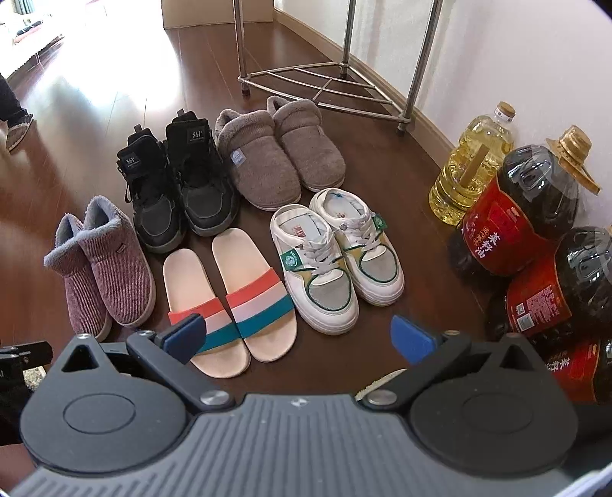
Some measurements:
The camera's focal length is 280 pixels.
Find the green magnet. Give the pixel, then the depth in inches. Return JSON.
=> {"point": null, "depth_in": null}
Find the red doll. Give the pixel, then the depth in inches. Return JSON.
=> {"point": null, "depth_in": null}
I want to know how far the spot at pixel [259, 218] is from the camera. Answer in inches. Return JSON.
=> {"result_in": 21.9}
metal corner rack visible? Return JSON.
=> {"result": true}
